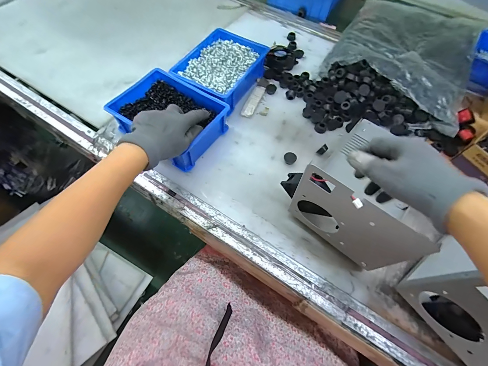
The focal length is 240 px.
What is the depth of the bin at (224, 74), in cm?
55.9
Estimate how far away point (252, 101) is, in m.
0.56
